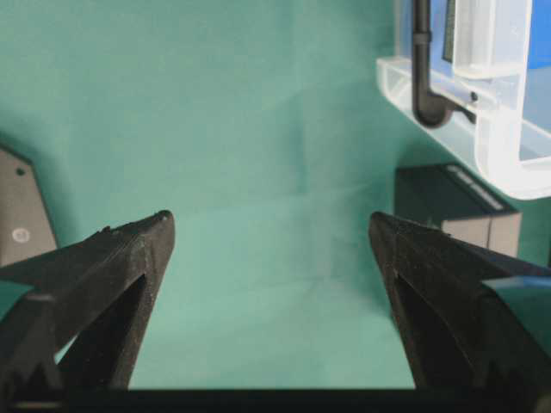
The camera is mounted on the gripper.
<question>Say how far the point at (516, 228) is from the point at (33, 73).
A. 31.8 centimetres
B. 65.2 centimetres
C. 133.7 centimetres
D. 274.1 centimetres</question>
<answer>A.</answer>
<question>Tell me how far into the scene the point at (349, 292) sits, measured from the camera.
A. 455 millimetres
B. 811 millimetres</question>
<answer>A.</answer>
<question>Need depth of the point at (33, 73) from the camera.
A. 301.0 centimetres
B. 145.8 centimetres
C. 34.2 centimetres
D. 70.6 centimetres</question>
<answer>C.</answer>
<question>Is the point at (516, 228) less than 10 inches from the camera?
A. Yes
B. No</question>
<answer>B.</answer>
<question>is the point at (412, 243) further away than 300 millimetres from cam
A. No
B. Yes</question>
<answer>A.</answer>
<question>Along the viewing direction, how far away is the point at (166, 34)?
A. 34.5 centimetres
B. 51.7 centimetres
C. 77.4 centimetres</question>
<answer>A.</answer>
